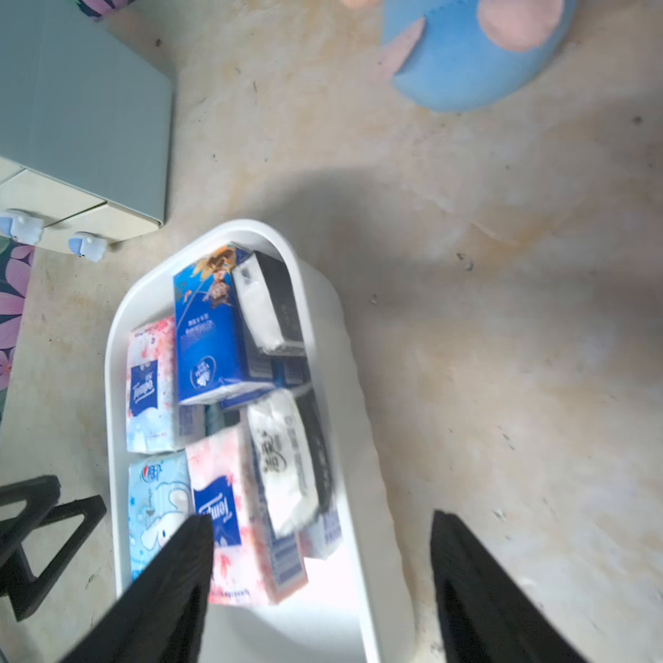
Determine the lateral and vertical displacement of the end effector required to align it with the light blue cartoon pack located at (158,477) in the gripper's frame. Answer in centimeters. 8.2 cm to the left, 7.4 cm down
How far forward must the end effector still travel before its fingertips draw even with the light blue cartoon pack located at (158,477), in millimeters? around 86 mm
